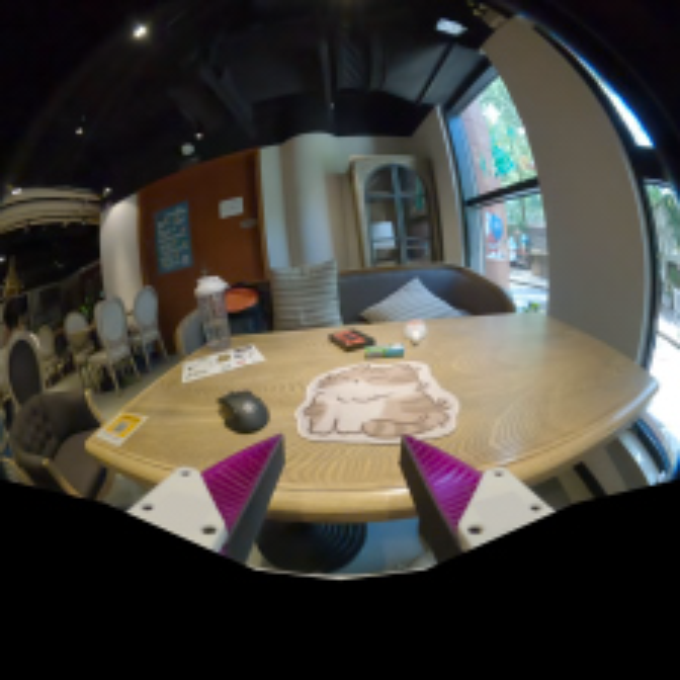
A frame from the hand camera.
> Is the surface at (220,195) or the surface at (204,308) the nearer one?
The surface at (204,308)
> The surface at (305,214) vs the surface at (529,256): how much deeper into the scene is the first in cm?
Around 123 centimetres
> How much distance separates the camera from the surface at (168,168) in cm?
Around 230 centimetres
